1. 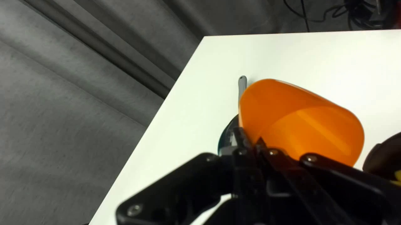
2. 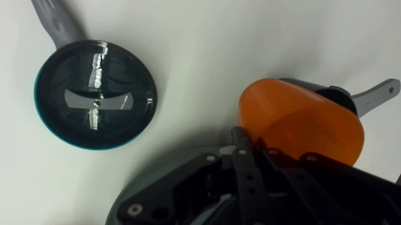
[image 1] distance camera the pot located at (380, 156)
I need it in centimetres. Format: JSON {"answer_cm": 24.0}
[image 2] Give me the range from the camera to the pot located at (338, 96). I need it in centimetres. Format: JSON {"answer_cm": 25.3}
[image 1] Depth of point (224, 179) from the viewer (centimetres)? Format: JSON {"answer_cm": 12.4}
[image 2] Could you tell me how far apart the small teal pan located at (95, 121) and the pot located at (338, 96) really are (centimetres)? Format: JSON {"answer_cm": 26.7}
